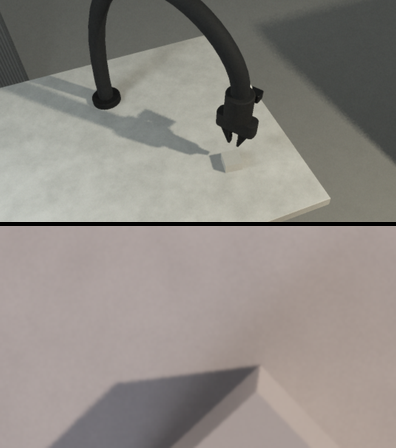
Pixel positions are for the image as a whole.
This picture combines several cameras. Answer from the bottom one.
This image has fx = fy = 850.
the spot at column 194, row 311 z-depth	20.1 centimetres
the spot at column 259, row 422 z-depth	17.3 centimetres
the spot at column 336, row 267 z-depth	19.6 centimetres
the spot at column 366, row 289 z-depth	19.6 centimetres
